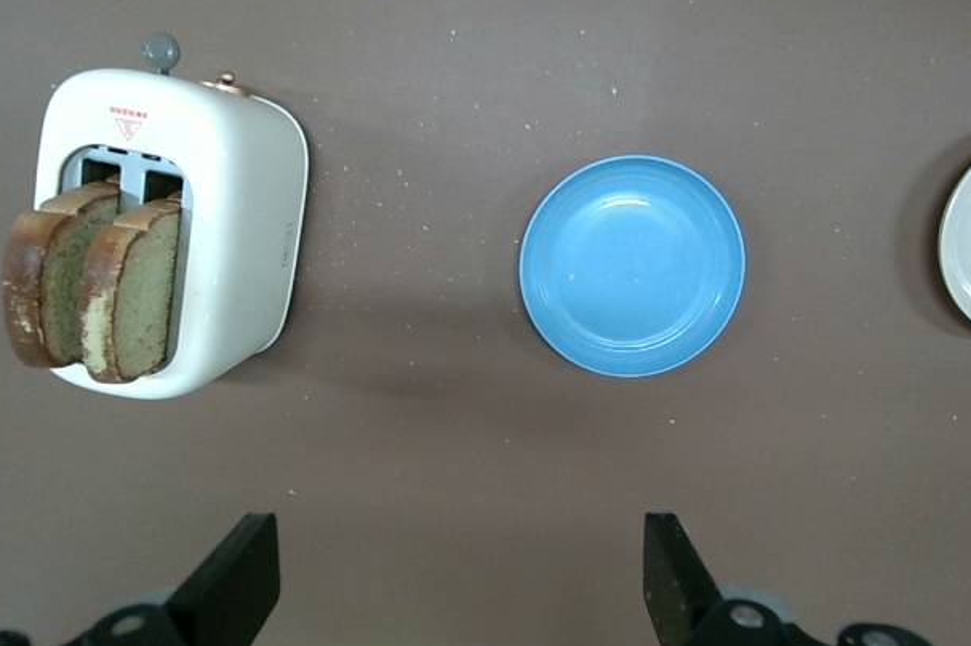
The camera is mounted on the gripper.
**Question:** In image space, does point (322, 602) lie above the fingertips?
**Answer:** no

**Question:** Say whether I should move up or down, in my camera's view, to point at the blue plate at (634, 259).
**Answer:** up

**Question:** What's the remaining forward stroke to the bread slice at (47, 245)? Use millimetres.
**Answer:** 185 mm

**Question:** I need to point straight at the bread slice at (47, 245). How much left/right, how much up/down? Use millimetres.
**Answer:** 244 mm left / 72 mm up

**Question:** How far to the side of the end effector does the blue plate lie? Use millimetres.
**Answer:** 129 mm right

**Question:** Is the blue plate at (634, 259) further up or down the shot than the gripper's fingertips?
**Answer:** up

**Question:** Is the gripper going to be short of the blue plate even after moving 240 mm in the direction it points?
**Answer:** yes

